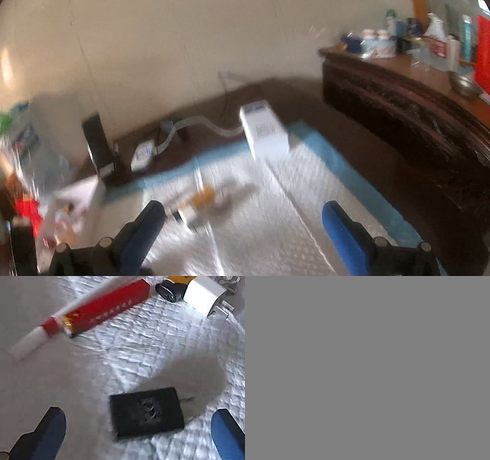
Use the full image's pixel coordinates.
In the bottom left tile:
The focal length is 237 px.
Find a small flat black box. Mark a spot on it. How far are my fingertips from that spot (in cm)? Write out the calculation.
Where the fingertips would meet: pixel (137, 416), depth ≈ 13.1 cm
Small flat black box: pixel (147, 418), depth ≈ 13.2 cm
Ahead = object depth - fingertip depth = 13.2 - 13.1 = 0.1 cm
Right of the fingertips ≈ 0.5 cm
Down from the fingertips ≈ 0.2 cm
Total distance = √(ahead² + right² + down²) = √(0.1² + 0.5² + 0.2²) = 0.5 cm
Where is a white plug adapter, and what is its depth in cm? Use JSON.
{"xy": [204, 294], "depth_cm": 19.3}
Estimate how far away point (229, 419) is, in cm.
9.1
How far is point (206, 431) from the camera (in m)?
0.151
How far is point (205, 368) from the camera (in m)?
0.177
